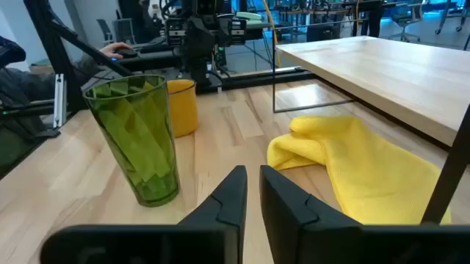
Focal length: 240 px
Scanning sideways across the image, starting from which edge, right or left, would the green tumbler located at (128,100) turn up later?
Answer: Right.
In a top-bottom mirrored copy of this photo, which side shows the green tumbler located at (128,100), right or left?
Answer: Left.
